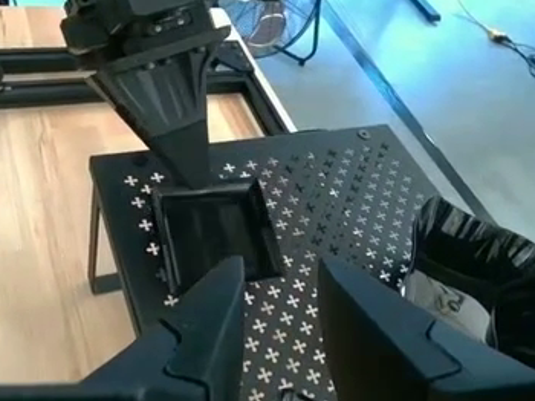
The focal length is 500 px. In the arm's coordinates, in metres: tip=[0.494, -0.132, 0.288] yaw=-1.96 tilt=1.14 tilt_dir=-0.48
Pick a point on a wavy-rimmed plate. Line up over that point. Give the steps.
Wavy-rimmed plate: pixel (492, 290)
Spot straight below the gripper: below the image
Error right in the image ≈ 0.161 m
Error up in the image ≈ 0.094 m
Image right, in the arm's axes = (cos(yaw), sin(yaw)) = (cos(-1.96), sin(-1.96)) = (-0.379, -0.925)
Image up, in the arm's axes = (-sin(yaw), cos(yaw)) = (0.925, -0.379)
Move = error right · image right + error up · image up = 0.161 · (-0.379, -0.925) + 0.094 · (0.925, -0.379) = (0.026, -0.185) m
Goal = tip + move = (0.494, -0.132) + (0.026, -0.185) = (0.520, -0.317) m
Length of the move = √(0.026² + (-0.185)²) = 0.187 m
Lined up before moving (within 0.02 m)? 0.187 ≥ 0.02, so no
